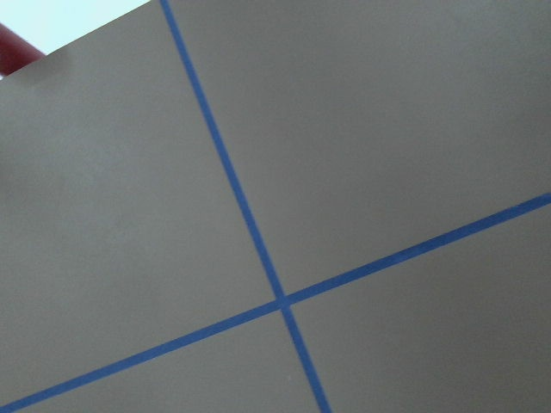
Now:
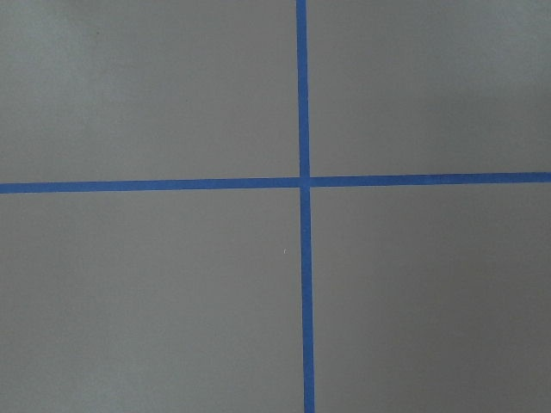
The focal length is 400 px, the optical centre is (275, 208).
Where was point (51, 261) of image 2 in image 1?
out of view
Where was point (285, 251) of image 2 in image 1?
[289, 377]
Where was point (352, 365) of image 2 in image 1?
out of view
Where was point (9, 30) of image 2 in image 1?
out of view
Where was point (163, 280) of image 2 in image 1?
out of view
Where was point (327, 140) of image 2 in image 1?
[288, 255]
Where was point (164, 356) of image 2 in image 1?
out of view
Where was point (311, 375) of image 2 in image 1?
out of view
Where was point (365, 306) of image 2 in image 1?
out of view
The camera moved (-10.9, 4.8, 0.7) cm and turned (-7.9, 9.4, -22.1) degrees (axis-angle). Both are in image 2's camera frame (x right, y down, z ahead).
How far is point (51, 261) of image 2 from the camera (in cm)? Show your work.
In image 1: out of view, so can't triangulate
Estimated depth ≈ 39.0 cm
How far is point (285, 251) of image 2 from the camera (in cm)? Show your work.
In image 1: (289, 377)
Lens distortion: small
With the camera's turn undone = (289, 377) rotated by (7.9, -9.4, 22.1) degrees = (173, 300)
Disparity in x = 173 − 285 = -112 px
Pixels from centre = 173 − 275 = -102 px
Depth = (focal length × move right − pixels from centre × move ahead) / disparity = (400 × (-10.9) − (-102) × 0.7) / (-112) = (-4360 − (-71.4)) / (-112) = -4288.6 / (-112) = 38.3 cm
